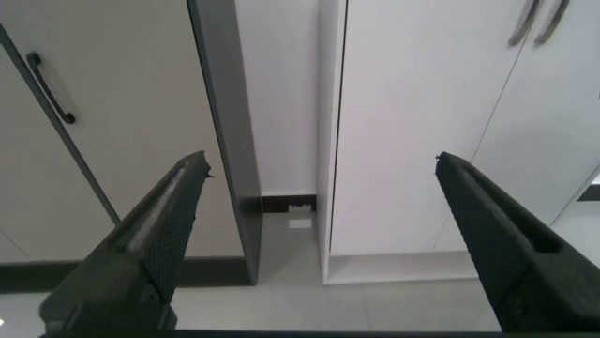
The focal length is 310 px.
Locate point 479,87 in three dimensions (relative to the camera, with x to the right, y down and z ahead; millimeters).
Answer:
(265, -127, 446)

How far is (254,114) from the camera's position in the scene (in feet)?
2.540

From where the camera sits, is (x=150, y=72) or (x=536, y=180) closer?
(x=150, y=72)

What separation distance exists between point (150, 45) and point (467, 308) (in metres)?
0.853

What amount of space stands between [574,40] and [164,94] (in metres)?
0.564

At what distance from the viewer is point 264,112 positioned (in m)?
0.772

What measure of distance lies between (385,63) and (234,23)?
1.082ft

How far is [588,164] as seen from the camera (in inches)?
21.79

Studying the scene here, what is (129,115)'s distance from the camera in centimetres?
45.7

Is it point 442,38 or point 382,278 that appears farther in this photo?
point 382,278

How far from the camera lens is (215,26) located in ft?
1.467

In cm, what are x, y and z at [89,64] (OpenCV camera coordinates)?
(-27.7, -14.8, 40.9)

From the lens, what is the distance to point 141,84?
0.426 meters

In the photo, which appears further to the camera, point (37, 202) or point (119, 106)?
point (37, 202)

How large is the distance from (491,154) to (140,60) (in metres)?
0.566

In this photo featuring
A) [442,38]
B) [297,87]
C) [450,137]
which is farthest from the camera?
[297,87]

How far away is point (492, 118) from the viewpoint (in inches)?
18.91

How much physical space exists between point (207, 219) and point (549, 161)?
63.9cm

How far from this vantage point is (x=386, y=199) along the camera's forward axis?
1.918ft

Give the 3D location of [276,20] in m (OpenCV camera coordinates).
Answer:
(-0.044, -0.320, 0.637)

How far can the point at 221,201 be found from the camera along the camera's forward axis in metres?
0.574

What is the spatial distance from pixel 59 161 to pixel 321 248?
1.847 feet

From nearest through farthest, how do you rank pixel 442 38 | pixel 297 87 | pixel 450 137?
pixel 442 38 → pixel 450 137 → pixel 297 87
